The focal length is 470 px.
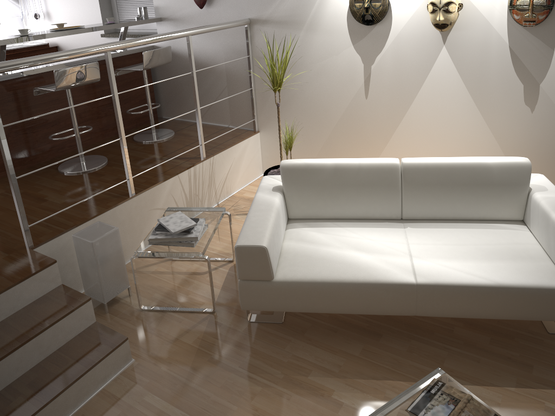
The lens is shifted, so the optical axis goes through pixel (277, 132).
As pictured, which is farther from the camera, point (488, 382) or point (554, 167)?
point (554, 167)

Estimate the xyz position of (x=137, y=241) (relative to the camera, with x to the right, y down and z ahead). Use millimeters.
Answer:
(-996, 781, 3374)

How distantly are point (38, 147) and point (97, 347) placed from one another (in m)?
2.23

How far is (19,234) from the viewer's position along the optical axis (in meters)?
2.87

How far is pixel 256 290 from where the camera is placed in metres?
2.42

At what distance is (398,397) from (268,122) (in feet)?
9.43

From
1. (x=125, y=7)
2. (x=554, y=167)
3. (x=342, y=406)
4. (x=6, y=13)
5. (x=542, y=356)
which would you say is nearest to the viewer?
(x=342, y=406)

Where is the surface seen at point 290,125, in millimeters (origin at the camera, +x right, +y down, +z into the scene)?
(115, -61, 4303)

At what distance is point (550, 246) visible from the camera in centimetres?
240

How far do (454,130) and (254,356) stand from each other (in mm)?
2136

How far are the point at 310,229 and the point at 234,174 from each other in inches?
62.0

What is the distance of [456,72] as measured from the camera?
3377mm

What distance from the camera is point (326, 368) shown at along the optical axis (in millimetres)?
2318

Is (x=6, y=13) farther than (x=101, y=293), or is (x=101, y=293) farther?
(x=6, y=13)

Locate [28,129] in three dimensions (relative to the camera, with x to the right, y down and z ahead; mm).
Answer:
(-2060, -20, 3926)

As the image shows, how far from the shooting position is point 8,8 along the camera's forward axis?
19.4 feet

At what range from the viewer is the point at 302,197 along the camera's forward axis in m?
2.90

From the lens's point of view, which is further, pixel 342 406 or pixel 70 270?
pixel 70 270

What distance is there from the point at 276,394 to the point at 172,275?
120 cm

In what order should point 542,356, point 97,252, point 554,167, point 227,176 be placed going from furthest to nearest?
point 227,176 → point 554,167 → point 97,252 → point 542,356

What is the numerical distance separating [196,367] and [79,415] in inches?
21.6

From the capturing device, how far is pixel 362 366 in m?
2.31

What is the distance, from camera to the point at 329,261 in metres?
2.48
